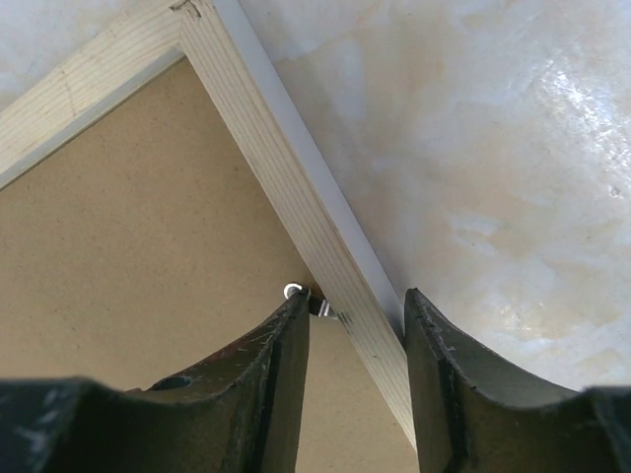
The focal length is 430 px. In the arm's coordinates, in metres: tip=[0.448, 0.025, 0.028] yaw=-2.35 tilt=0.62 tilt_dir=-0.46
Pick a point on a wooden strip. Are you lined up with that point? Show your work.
Wooden strip: at (234, 68)
Going straight down, the gripper lands at: (357, 298)
Gap right in the image ≈ -0.036 m
Gap up in the image ≈ 0.074 m
Image right, in the arm's axes = (cos(yaw), sin(yaw)) = (cos(-2.35), sin(-2.35)) = (-0.703, -0.711)
Image up, in the arm's axes = (-sin(yaw), cos(yaw)) = (0.711, -0.703)
Move = gap right · image right + gap up · image up = -0.036 · (-0.703, -0.711) + 0.074 · (0.711, -0.703) = (0.078, -0.026) m
New position = tip + move = (0.448, 0.025) + (0.078, -0.026) = (0.526, -0.001) m
Length of the move = √(0.078² + (-0.026)²) = 0.082 m
Lined up (within 0.02 m)? 0.082 ≥ 0.02, so no
